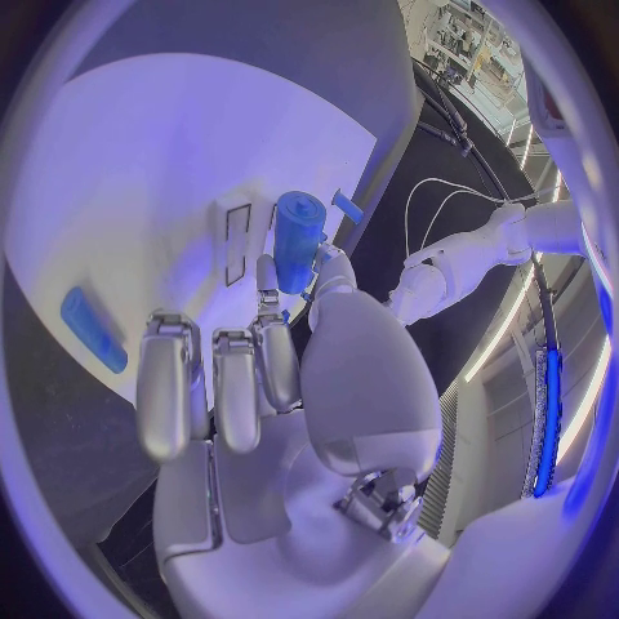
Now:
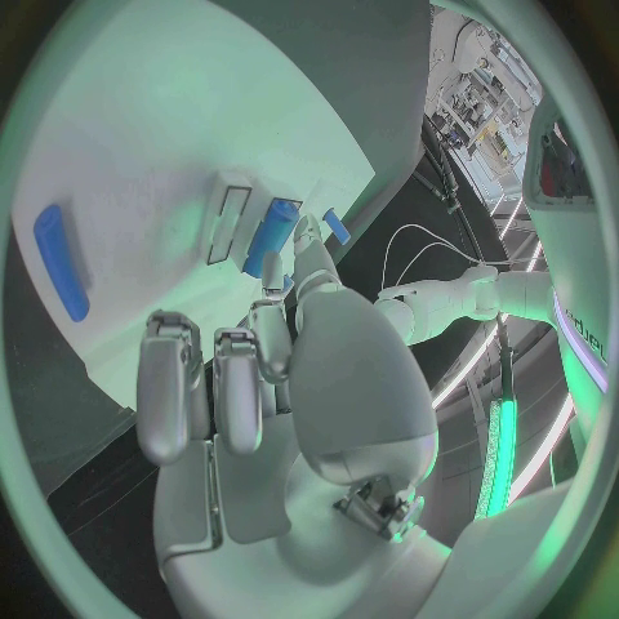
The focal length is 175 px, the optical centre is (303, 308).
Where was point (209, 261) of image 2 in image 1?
[228, 282]
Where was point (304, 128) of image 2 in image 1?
[289, 125]
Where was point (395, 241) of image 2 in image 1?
[412, 202]
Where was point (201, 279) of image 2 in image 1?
[224, 300]
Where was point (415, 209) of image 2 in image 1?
[428, 162]
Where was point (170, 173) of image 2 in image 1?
[172, 220]
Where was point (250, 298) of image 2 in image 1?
hidden
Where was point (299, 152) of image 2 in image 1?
[291, 150]
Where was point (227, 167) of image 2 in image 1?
[223, 192]
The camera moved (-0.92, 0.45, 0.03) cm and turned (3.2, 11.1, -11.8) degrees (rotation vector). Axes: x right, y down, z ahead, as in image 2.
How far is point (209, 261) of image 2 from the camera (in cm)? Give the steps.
Same point in image 1: (228, 282)
Lens distortion: too large to triangulate
Estimated depth ~ 11.8 cm
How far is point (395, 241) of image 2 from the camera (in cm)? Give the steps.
Same point in image 1: (412, 202)
Lens distortion: too large to triangulate
Estimated depth ~ 64.5 cm
